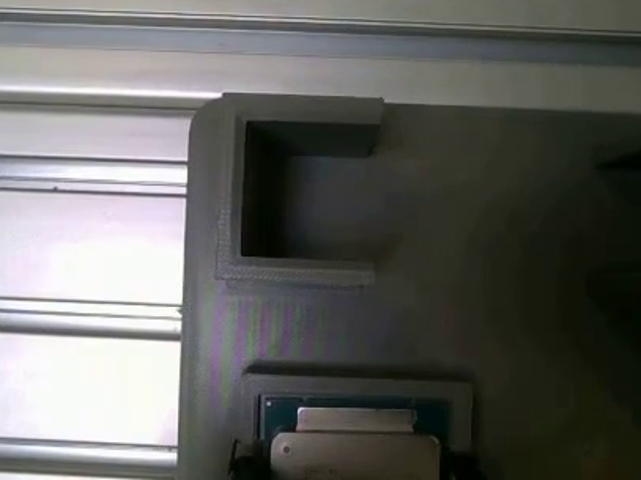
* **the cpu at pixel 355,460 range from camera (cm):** 15.1
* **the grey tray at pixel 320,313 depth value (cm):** 16.4
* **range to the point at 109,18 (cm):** 17.4
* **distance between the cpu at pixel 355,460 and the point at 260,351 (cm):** 3.7
